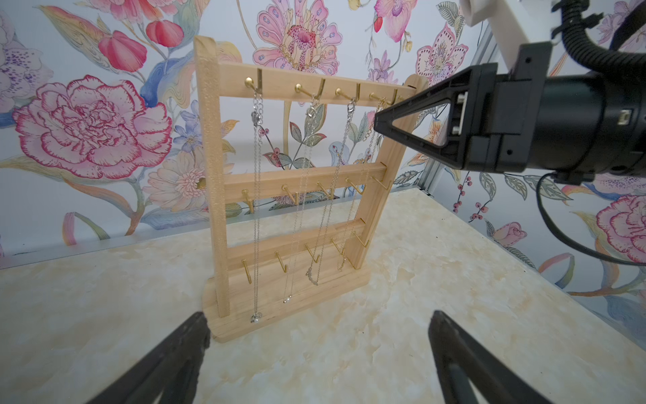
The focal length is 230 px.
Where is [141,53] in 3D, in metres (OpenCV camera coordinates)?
(-0.219, -0.165, 0.277)

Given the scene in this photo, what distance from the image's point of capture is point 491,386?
6.3 centimetres

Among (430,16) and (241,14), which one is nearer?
(241,14)

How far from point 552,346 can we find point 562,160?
372 mm

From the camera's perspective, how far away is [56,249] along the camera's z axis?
0.33 m

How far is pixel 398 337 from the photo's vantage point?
1.008ft

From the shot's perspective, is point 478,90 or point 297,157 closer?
point 478,90

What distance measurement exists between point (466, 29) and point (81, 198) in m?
0.79

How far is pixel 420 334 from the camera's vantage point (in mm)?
318

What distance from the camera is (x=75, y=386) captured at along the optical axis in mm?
214

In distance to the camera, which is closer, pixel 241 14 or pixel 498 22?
pixel 498 22

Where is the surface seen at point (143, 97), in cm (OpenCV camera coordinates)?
(-23.4, -12.3, 30.0)

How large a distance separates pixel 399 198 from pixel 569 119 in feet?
1.62

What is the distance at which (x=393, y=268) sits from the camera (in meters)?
0.41

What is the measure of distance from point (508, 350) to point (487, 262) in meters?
0.18

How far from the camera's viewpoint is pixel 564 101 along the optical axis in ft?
0.42

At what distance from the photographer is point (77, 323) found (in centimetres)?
25.4

